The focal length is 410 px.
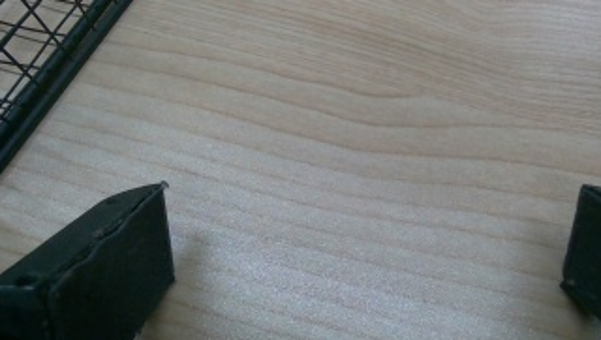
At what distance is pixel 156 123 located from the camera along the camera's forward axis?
0.12m

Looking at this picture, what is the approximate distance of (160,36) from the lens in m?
0.13

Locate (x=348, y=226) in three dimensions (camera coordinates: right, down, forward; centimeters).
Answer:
(1.2, 1.4, 10.0)

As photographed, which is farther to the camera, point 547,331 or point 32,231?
point 32,231

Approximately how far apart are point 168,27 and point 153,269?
8.9 cm

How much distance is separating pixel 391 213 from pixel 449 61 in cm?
5.4

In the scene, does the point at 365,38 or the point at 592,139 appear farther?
the point at 365,38

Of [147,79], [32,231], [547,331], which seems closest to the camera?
[547,331]

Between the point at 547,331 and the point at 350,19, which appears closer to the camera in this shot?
the point at 547,331

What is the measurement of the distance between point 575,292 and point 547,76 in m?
0.07

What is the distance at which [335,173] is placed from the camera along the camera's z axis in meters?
0.11

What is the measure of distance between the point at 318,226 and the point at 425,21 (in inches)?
3.05

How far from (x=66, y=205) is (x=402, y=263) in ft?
0.28

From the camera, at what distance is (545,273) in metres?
0.09

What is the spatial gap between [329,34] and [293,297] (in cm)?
8.2

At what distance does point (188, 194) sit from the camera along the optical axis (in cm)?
10.7

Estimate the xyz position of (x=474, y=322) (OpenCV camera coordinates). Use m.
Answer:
(0.039, 0.034, 0.088)

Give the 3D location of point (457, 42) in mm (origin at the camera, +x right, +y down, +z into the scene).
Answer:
(49, -40, 125)

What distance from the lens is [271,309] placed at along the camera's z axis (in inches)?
3.65

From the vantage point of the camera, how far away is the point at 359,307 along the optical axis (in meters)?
0.09

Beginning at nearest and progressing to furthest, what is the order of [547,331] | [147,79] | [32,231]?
[547,331] < [32,231] < [147,79]

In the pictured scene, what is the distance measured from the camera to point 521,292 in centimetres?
9.0

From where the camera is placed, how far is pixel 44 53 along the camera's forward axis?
0.13m
